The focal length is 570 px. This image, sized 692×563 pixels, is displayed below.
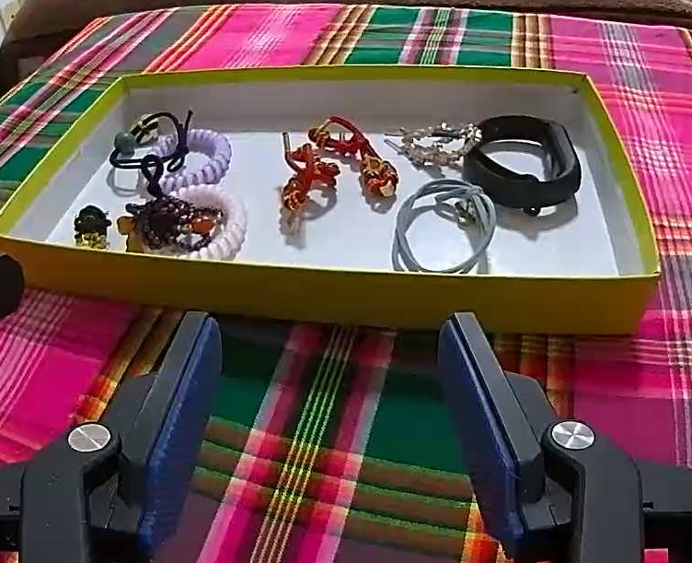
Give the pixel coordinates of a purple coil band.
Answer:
(201, 144)

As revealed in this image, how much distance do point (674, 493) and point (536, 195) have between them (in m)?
0.183

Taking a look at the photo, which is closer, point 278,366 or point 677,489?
point 677,489

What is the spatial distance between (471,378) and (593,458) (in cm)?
3.0

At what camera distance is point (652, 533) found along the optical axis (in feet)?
0.231

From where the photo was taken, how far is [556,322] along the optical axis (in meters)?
0.198

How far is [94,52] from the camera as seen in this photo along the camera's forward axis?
0.415m

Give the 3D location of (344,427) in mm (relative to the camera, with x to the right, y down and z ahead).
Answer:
(0, 50, 190)

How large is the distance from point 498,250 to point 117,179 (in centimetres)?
20.5

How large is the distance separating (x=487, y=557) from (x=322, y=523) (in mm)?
51

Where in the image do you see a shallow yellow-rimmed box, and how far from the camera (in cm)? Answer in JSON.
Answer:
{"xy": [330, 296], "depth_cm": 20.3}

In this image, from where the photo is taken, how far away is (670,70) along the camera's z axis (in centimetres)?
33.0

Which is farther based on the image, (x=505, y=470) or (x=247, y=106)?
(x=247, y=106)

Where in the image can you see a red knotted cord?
(326, 171)

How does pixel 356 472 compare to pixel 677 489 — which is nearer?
pixel 677 489

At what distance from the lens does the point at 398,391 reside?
0.647ft

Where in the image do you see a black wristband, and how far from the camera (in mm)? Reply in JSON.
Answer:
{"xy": [524, 176], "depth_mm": 238}

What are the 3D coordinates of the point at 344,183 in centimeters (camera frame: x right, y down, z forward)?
(-0.1, -4.7, 27.2)

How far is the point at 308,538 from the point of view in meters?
0.163

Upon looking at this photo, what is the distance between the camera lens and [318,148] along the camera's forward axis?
11.60 inches

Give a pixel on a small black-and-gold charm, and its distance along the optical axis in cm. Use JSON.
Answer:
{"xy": [91, 227], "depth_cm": 24.9}

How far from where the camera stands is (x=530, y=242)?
0.776 ft
